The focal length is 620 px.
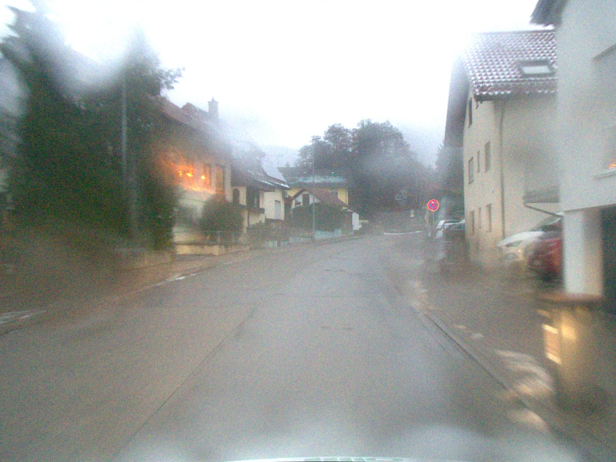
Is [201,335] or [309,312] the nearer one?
[201,335]

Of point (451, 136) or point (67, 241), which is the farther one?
point (451, 136)

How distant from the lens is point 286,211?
171 ft

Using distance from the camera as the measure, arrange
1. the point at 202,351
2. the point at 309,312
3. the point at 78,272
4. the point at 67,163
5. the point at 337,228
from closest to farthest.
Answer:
the point at 202,351, the point at 309,312, the point at 78,272, the point at 67,163, the point at 337,228

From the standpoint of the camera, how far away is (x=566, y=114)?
13645mm

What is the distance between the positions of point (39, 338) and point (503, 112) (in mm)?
20602

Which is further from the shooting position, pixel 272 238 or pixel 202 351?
pixel 272 238

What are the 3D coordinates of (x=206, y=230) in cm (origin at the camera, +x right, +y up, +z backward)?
(-521, 2, -3189)

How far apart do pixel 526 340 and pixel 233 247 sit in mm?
24991

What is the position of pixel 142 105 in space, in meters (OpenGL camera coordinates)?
(-5.58, 4.04, -21.09)

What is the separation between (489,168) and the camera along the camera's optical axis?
89.1 feet

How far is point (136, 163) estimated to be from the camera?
68.4 feet

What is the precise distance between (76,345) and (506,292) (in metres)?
9.53

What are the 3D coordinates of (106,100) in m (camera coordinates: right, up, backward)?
(-6.59, 4.06, -20.42)

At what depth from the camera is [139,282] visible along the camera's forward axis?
54.1 feet

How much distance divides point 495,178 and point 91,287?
1660 centimetres

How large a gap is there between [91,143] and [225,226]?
42.6 ft

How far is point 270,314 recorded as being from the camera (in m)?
11.2

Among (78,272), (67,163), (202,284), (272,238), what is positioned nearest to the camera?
(202,284)

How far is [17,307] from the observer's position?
11855 millimetres

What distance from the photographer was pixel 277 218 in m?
50.2

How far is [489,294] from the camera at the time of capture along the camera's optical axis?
46.0ft

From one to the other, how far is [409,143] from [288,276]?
665 inches
